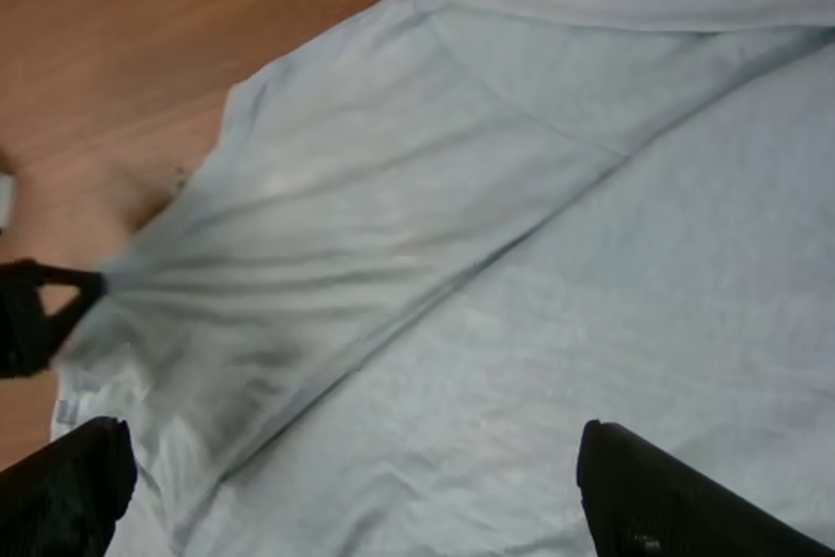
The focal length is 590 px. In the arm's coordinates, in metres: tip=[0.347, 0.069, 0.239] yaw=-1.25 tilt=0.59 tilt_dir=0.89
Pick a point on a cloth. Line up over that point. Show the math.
Cloth: at (507, 271)
Going straight down, the gripper lands at: (508, 322)
Gap right in the image: about -0.001 m
Gap up in the image: about 0.029 m
Image right, in the arm's axes = (cos(yaw), sin(yaw)) = (cos(-1.25), sin(-1.25)) = (0.315, -0.949)
Image up, in the arm's axes = (-sin(yaw), cos(yaw)) = (0.949, 0.315)
Move = gap right * image right + gap up * image up = -0.001 * (0.315, -0.949) + 0.029 * (0.949, 0.315) = (0.027, 0.010) m
Goal = tip + move = (0.347, 0.069) + (0.027, 0.010) = (0.374, 0.079) m
Length of the move = sqrt(0.027^2 + 0.010^2) = 0.029 m
Lined up already (within 0.02 m)? 0.029 >= 0.02, so no
